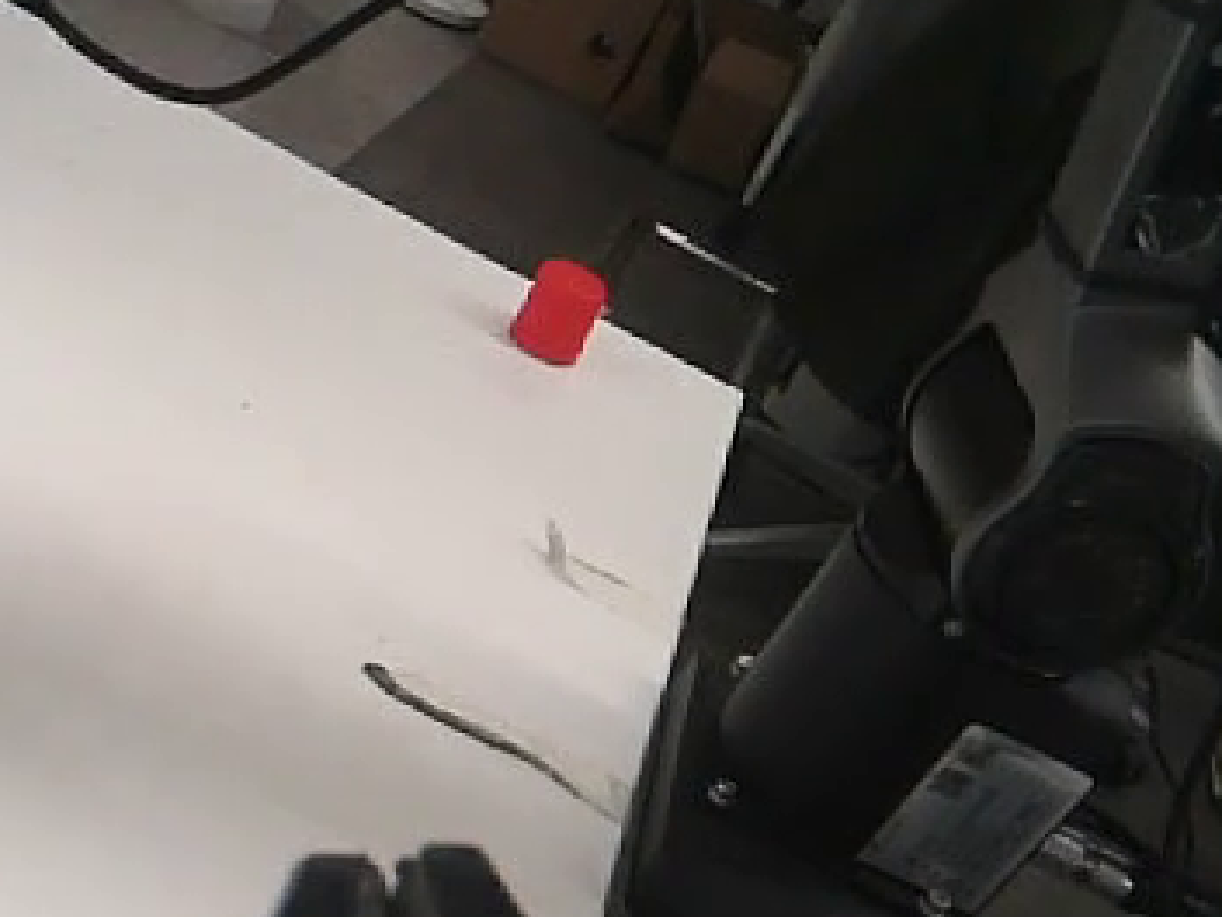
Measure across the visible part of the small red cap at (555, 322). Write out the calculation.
True size ≈ 4.2 cm
Opposite edges: (538, 357), (581, 270)
Size in pixels = √((581 − 538)² + (357 − 270)²) = 97 px
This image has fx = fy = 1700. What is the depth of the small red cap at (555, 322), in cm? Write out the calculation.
Distance from the camera = focal length × true size ÷ size in pixels = 1700 × 4.2 ÷ 97 = 73.6 cm
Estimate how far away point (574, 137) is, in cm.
332.5
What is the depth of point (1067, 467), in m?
0.434
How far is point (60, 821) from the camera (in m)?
0.445
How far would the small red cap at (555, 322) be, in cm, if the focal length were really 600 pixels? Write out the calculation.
Distance from the camera = focal length × true size ÷ size in pixels = 600 × 4.2 ÷ 97 = 26.0 cm
